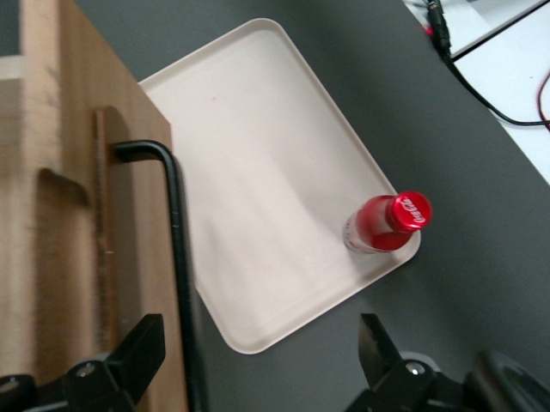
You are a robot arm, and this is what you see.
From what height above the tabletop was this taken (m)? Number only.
0.420

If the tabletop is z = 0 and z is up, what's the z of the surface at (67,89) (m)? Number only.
0.293

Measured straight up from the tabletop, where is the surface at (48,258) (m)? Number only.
0.300

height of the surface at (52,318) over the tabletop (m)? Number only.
0.299

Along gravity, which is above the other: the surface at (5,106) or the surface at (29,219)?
surface at (29,219)

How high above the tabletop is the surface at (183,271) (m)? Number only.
0.267

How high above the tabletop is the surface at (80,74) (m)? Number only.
0.283

